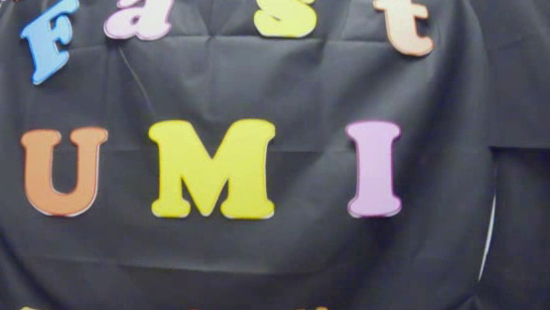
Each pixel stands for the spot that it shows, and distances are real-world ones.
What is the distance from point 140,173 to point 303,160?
439 millimetres

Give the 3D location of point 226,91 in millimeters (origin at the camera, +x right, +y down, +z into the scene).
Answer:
(-126, -195, 836)

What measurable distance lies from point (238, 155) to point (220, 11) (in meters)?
0.497

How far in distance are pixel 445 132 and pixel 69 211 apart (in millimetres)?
1133

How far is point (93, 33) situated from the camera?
825 mm

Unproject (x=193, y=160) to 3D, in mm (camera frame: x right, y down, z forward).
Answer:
(-214, 14, 822)

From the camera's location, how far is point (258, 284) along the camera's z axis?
804 millimetres

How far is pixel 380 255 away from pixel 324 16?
81.8 centimetres

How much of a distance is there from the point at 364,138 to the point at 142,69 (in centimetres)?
65.6

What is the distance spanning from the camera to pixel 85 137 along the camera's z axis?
80.4 centimetres

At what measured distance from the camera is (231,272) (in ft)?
2.634

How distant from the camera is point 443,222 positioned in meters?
0.819

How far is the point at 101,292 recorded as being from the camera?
76.9 centimetres

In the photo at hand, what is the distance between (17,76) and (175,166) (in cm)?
71.6

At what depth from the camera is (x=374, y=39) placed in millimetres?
870

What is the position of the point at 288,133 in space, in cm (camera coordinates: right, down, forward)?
(3.5, -6.5, 84.3)

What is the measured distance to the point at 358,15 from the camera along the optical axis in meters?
0.875

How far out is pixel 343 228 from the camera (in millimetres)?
825
